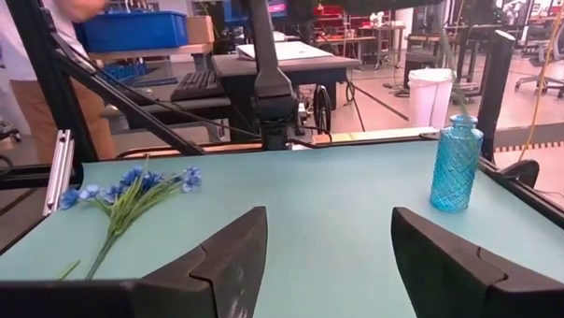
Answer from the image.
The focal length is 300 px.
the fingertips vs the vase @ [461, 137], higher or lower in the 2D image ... lower
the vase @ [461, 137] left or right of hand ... right
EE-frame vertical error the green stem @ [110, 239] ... down by 7.0 inches
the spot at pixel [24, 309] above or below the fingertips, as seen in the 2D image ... below
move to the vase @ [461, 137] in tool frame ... right by 7.8 inches, down by 1.7 inches, forward by 11.5 inches
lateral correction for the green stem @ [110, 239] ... left
